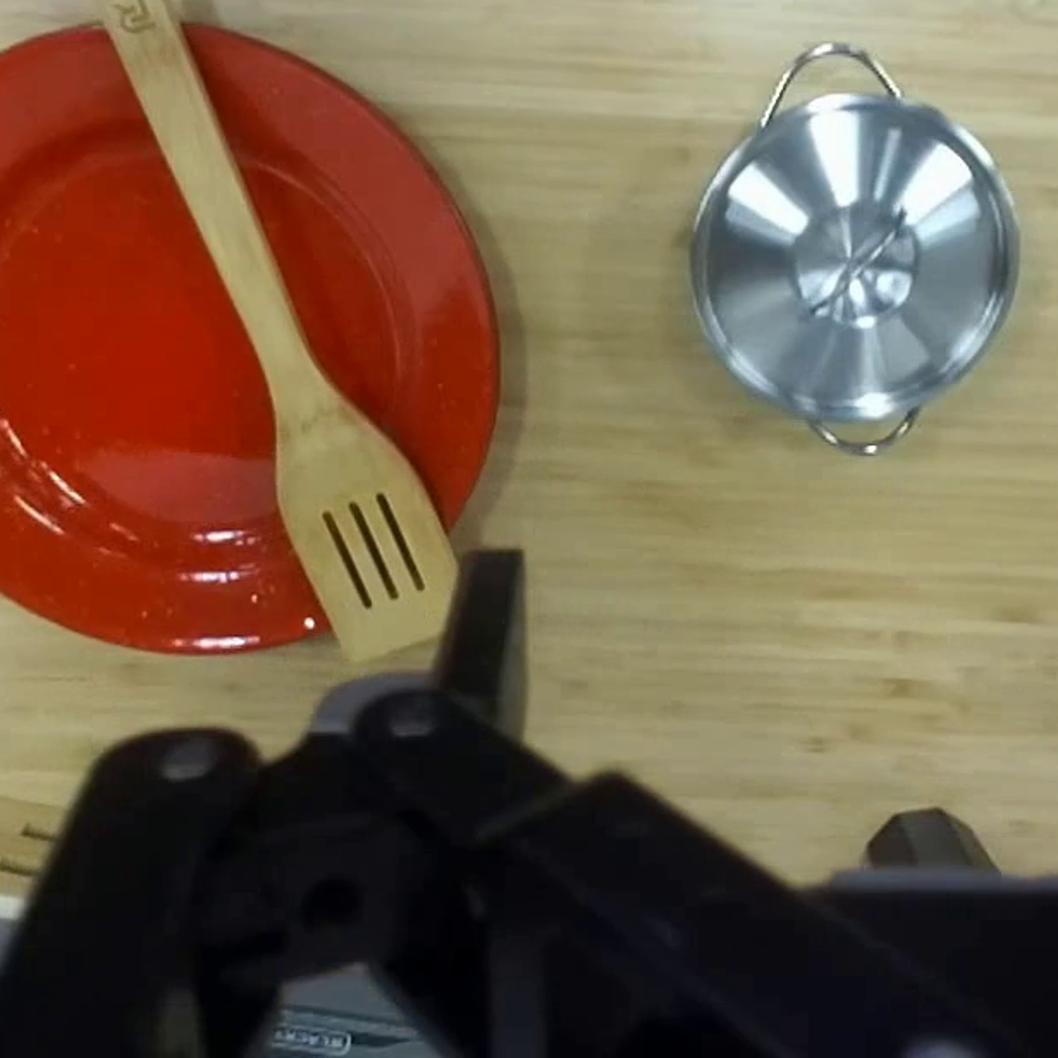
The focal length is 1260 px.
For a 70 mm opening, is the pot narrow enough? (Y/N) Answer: N
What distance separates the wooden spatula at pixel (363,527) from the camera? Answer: 520 mm
